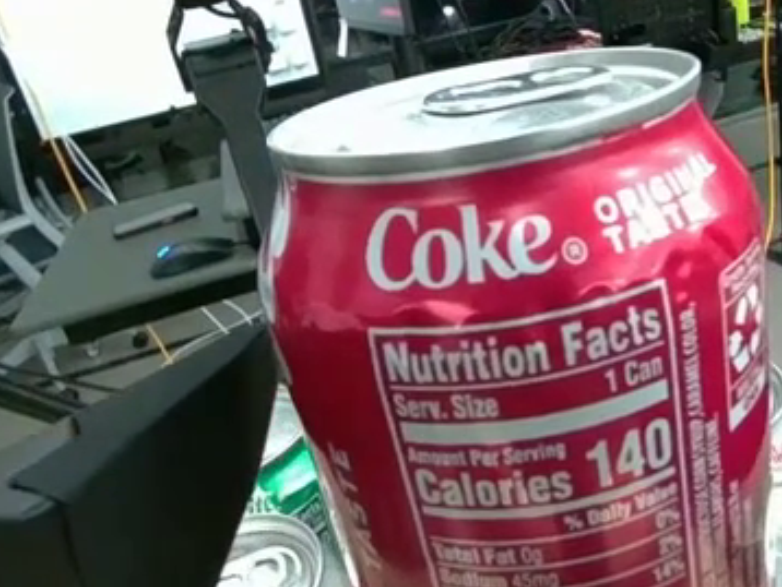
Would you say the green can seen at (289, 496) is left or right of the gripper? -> With the gripper as reference, the green can seen at (289, 496) sits to the left.
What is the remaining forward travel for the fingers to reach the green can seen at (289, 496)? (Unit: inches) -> The green can seen at (289, 496) lies ahead of the gripper tips, along the gripper axis, by 3.1 inches.
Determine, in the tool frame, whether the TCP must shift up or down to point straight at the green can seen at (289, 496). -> To aim directly at the green can seen at (289, 496), the end effector must shift, in its own frame, down.
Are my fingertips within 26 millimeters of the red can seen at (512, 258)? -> no
